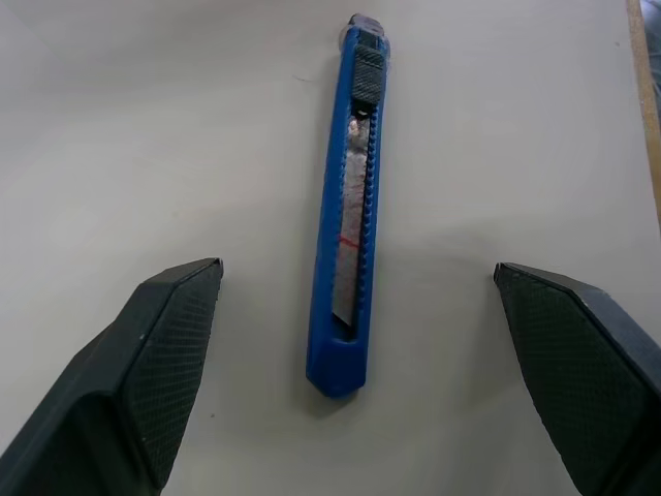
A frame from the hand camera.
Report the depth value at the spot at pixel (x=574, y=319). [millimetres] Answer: Roughly 70 millimetres
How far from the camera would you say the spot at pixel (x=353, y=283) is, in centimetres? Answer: Roughly 9.3 centimetres
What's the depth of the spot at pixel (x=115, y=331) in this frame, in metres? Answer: Roughly 0.064 metres
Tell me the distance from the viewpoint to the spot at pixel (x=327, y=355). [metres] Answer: Roughly 0.088 metres
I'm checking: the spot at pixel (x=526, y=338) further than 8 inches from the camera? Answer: No
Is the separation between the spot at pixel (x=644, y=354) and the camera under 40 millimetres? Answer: No
